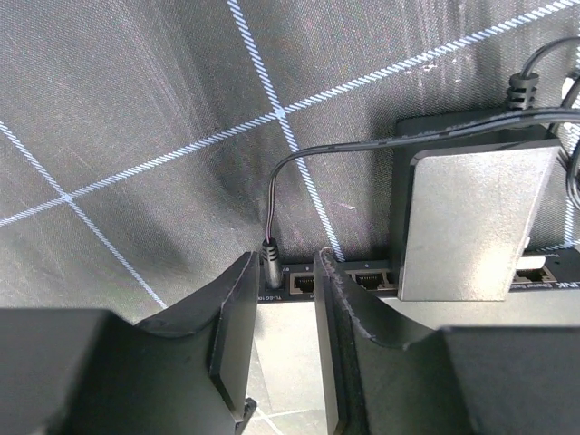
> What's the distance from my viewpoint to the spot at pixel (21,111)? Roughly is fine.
5 in
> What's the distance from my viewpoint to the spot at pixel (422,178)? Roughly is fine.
5 in
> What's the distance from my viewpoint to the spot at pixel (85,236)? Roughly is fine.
7 in
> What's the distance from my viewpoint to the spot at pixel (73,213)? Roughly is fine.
6 in
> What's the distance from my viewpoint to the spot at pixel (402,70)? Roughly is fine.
5 in
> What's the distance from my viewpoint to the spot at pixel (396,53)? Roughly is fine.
5 in
